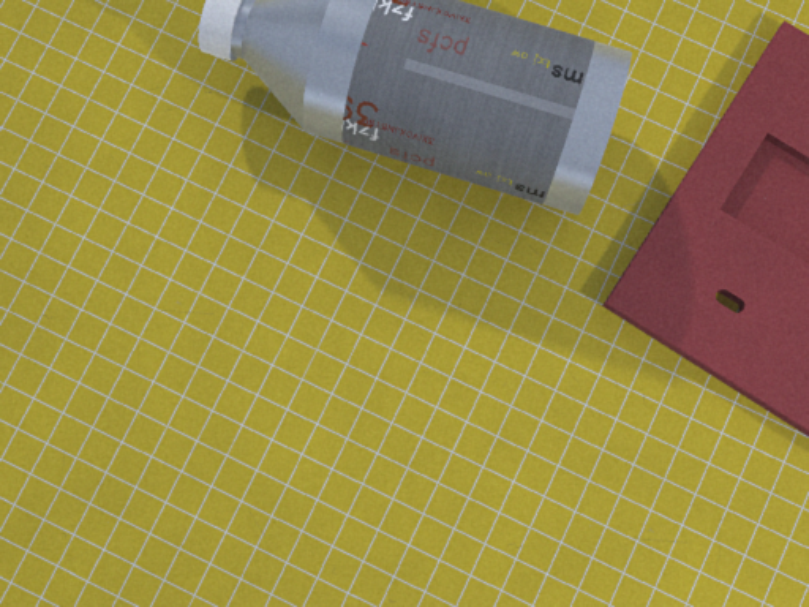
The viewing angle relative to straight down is 10°.
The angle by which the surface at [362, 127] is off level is 66°.
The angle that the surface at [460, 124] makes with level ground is 41°.
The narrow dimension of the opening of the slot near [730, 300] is 0.6 centimeters.
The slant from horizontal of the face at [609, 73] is 21°.
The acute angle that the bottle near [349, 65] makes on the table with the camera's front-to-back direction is 72°.
